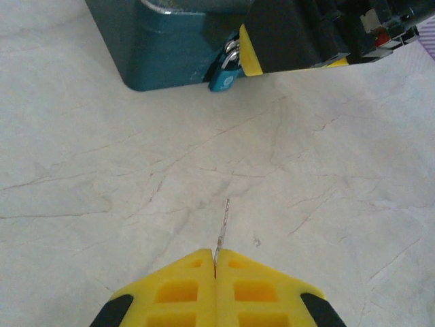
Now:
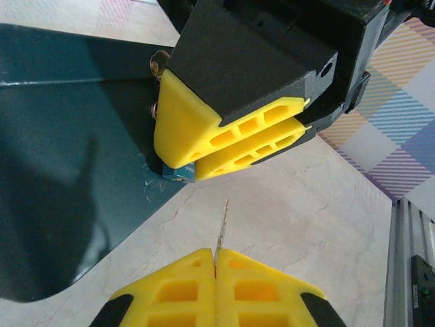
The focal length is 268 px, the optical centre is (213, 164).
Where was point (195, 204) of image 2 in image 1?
[339, 125]
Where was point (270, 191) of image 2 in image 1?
[407, 141]
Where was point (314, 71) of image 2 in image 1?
moved
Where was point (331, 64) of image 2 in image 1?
moved
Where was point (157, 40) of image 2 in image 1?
out of view
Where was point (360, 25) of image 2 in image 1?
moved
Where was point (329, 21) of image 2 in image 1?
moved
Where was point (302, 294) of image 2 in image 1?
on the gripper
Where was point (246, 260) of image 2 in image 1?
on the gripper
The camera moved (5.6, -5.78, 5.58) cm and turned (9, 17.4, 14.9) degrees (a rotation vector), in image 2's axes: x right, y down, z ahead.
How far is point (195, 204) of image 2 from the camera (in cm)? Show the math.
Same point in image 1: (339, 125)
Lens distortion: small
Corrected for the turn = (339, 125) rotated by (-9, -17.4, -14.9) degrees = (242, 151)
Parallax in y = 151 - 204 = -53 px
Pixels from centre = 151 - 164 = -13 px
Depth = (focal length × move down - pixels from centre × move ahead) / parallax = (268 × (-5.78) - (-13) × 5.58) / (-53) = (-1549.04 - (-72.54)) / (-53) = -1476.5 / (-53) = 27.9 cm
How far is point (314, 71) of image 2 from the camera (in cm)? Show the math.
Same point in image 1: it moved, so can't triangulate
Estimated depth ≈ 8.8 cm
